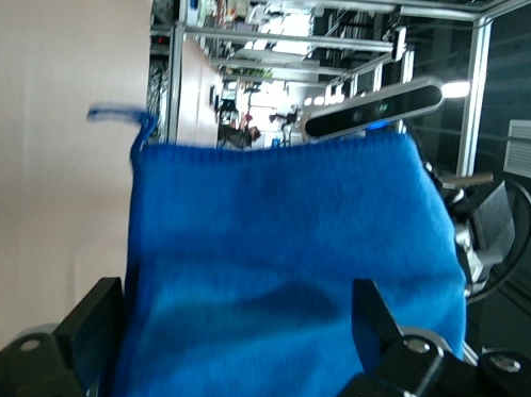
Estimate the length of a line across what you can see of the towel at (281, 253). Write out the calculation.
Physical size ≈ 13.1 cm
Edge pixels: (128, 253), (455, 253)
Apparent size = 455 − 128 = 327 px
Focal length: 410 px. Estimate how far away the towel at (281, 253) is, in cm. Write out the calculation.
Distance from the camera = focal length × physical size / apparent size = 410 × 13.1 / 327 = 16.4 cm
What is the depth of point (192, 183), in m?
0.17
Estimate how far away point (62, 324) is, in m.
0.12
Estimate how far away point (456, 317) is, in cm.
16.2
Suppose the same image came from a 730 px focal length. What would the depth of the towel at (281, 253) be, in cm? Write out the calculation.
Distance from the camera = focal length × physical size / apparent size = 730 × 13.1 / 327 = 29.2 cm
